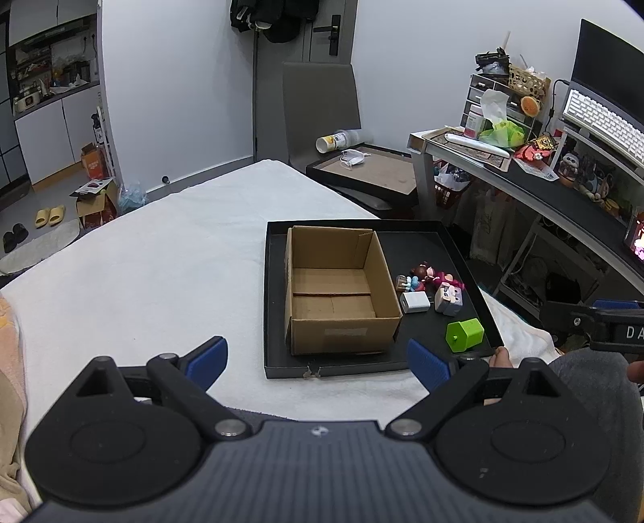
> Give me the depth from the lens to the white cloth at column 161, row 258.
56.6 cm.
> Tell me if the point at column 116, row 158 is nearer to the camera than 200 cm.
Yes.
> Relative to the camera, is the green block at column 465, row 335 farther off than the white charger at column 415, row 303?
No.
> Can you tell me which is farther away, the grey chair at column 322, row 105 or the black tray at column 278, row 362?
The grey chair.
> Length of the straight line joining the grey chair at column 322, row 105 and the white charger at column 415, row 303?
85.9 cm.
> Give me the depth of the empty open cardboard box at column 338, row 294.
51.0 cm.
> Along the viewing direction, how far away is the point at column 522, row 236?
75.9 cm.
